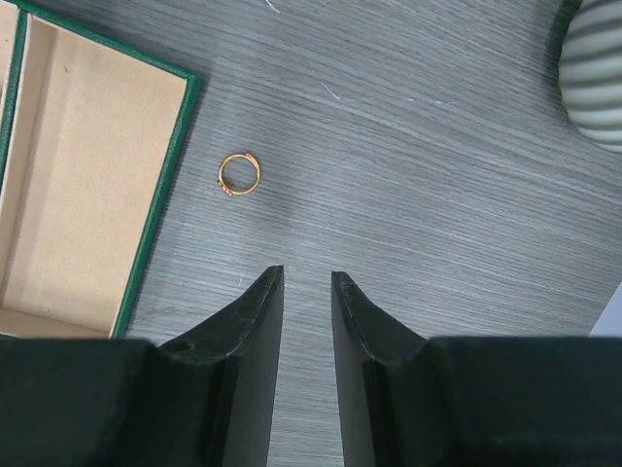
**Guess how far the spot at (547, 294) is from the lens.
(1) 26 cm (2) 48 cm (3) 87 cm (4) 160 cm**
(1) 26 cm

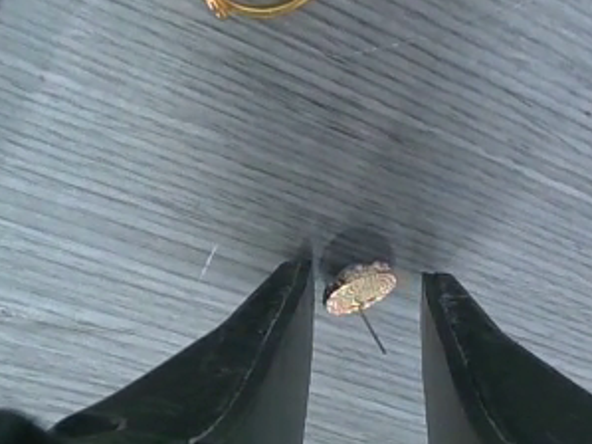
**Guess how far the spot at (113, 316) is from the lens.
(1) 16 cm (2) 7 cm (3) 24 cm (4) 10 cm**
(1) 16 cm

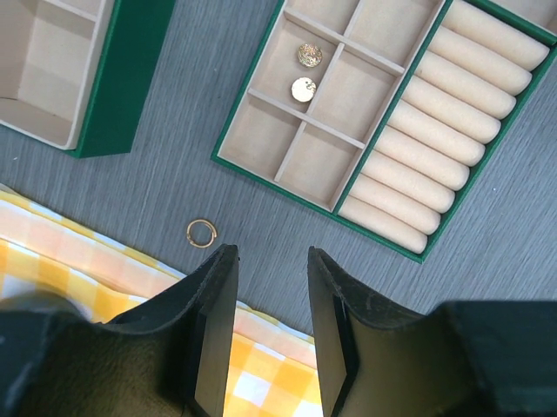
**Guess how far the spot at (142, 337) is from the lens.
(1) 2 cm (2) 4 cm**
(2) 4 cm

